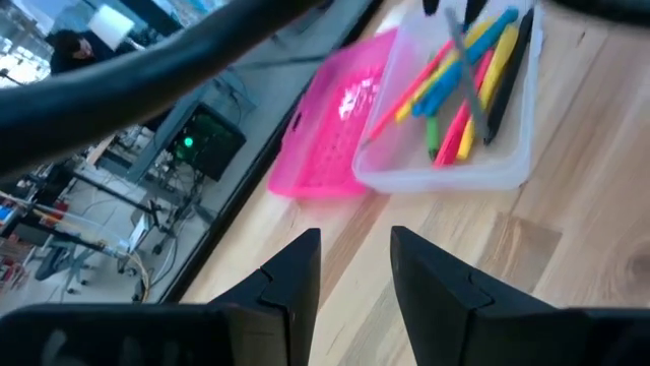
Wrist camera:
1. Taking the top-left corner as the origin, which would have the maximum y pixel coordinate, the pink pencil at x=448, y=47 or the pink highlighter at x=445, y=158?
the pink highlighter
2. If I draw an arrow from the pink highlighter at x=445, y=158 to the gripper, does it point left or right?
left
